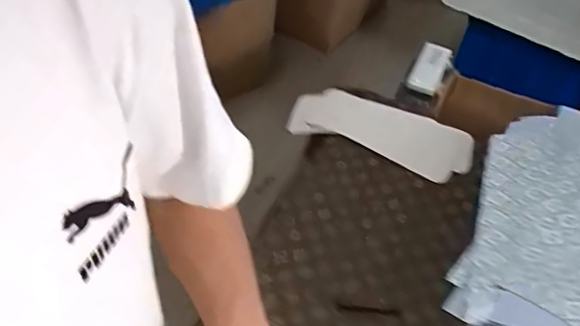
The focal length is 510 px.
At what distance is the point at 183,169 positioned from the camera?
1.268ft

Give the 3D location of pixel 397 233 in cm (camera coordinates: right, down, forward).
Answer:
(17.7, 11.6, 83.8)

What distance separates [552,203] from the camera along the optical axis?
0.785 m

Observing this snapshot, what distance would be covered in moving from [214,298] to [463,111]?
1.415 meters

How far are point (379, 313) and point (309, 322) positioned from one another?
0.335ft

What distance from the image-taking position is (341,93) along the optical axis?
1.049m

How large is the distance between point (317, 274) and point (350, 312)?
0.074 metres

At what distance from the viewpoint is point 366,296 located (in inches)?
29.47

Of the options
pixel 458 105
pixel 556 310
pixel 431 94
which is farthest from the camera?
pixel 458 105

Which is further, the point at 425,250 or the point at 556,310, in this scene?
the point at 425,250

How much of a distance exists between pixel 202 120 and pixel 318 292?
0.461 meters

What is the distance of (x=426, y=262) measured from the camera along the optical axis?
0.809 m

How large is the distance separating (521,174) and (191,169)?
0.667 m

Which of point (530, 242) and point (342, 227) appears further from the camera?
point (342, 227)

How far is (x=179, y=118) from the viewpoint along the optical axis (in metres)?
0.351

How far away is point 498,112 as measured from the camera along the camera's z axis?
5.308 ft

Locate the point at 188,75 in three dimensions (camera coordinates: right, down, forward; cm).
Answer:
(-6.6, -5.7, 33.3)

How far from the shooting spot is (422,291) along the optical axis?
2.539ft

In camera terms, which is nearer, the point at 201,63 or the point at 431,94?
the point at 201,63

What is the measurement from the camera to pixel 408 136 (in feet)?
3.245

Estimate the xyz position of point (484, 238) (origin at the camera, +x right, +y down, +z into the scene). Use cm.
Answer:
(29.5, 11.4, 77.3)

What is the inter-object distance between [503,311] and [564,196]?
0.802 ft

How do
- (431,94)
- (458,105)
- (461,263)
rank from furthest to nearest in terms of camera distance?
(458,105), (431,94), (461,263)
